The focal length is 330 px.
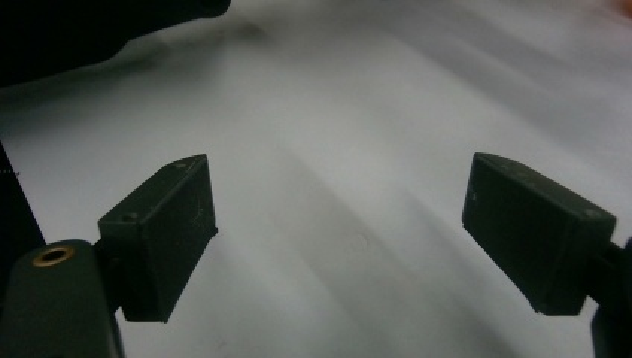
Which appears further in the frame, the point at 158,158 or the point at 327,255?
the point at 158,158

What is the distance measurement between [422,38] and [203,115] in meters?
0.118

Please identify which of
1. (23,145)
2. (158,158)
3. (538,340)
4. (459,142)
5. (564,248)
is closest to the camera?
(564,248)

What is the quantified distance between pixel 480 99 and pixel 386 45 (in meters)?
0.054

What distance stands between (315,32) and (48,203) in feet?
0.530

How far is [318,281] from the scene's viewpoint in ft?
0.393

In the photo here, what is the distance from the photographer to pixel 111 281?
0.214ft

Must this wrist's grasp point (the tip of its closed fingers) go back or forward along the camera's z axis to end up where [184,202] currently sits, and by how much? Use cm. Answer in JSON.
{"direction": "back", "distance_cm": 3.3}

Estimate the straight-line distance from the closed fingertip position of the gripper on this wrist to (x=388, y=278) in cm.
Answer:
3.4

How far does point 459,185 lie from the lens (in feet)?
0.415

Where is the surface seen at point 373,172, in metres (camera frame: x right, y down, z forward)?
(0.024, -0.003, 0.135)

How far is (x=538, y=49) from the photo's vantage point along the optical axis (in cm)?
14.8

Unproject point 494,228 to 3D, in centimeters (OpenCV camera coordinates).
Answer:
(4.6, 1.3, 8.3)

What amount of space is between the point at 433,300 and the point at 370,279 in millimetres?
22

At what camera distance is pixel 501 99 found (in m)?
0.140

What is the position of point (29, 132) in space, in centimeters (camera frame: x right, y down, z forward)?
(-16.3, -2.6, 18.3)

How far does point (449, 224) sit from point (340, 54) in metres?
0.101

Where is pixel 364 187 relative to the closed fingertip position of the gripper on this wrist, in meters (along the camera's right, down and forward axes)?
(0.011, -0.003, 0.021)

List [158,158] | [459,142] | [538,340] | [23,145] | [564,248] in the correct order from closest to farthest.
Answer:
[564,248] → [538,340] → [459,142] → [158,158] → [23,145]

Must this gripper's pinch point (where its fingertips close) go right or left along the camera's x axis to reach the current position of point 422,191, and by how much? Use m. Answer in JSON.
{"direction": "right", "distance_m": 0.033}

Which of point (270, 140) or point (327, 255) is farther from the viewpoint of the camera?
point (270, 140)

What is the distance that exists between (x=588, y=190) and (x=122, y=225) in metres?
0.148

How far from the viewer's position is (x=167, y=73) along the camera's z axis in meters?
0.184

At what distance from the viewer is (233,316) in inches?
4.69

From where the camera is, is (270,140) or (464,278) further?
(270,140)

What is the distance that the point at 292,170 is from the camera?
142 millimetres

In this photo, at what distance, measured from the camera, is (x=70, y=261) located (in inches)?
2.43
